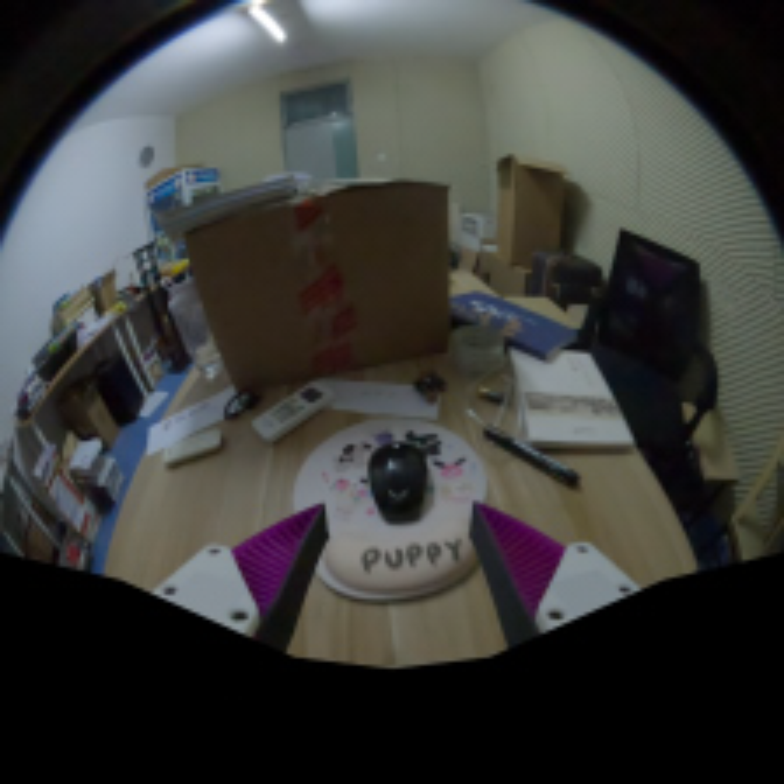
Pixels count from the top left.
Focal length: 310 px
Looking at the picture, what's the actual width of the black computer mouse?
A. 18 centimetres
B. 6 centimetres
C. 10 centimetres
B. 6 centimetres

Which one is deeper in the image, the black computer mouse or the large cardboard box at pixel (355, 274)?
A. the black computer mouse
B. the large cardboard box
B. the large cardboard box

